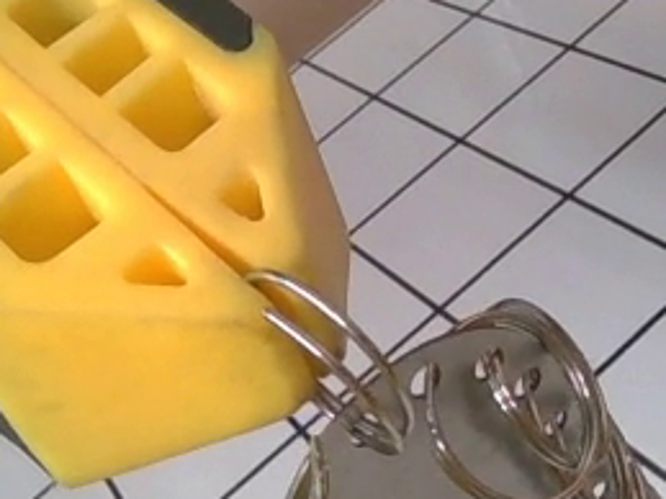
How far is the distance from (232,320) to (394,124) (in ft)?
2.000

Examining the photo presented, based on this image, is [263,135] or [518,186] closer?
[263,135]

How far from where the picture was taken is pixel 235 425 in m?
0.110

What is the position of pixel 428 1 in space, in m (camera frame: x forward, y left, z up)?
(0.795, -0.074, 0.194)

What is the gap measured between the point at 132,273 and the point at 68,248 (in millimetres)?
13

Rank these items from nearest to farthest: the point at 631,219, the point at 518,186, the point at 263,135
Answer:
1. the point at 263,135
2. the point at 631,219
3. the point at 518,186

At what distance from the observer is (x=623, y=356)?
19.40 inches

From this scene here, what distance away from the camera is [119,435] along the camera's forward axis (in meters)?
0.112

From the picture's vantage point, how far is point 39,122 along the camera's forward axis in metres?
0.113

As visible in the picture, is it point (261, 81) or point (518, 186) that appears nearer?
point (261, 81)

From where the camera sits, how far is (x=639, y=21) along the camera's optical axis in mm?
664

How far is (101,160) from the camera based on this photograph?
110 millimetres

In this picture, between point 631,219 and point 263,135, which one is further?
point 631,219

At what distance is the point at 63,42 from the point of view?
120 mm

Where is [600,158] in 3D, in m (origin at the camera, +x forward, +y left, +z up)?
(0.594, -0.154, 0.053)

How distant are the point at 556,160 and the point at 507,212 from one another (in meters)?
0.045

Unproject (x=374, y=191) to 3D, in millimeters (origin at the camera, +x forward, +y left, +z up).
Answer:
(660, -26, 38)

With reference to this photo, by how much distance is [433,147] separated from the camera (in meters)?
0.664

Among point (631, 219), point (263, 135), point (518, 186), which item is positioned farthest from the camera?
point (518, 186)

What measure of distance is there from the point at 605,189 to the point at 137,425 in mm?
499

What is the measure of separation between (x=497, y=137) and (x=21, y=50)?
54.6 cm

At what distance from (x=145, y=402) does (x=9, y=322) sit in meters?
0.017

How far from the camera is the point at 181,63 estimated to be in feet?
0.386
